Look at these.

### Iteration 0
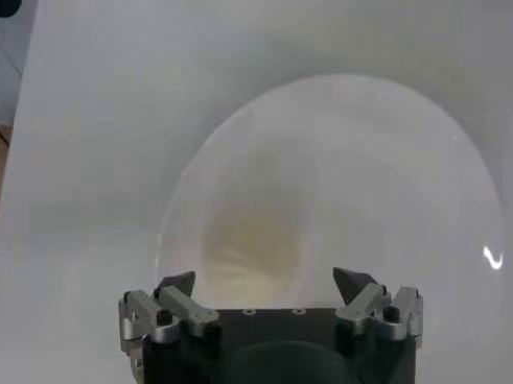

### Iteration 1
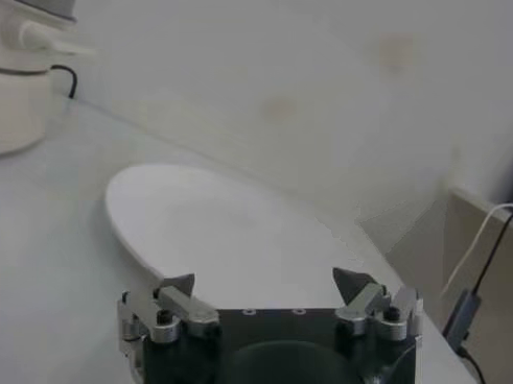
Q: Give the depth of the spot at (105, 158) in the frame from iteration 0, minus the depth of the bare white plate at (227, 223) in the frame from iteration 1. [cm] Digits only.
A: -16.9
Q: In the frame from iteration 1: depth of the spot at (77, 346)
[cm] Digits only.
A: 19.4
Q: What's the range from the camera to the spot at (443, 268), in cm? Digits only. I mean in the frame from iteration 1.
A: 77.4
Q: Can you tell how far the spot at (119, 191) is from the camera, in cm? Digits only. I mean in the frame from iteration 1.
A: 33.9
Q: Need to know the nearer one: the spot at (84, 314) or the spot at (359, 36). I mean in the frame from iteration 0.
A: spot at (84, 314)
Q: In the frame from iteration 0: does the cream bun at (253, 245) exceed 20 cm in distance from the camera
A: yes
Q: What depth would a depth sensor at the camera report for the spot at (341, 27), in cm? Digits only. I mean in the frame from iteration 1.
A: 62.7
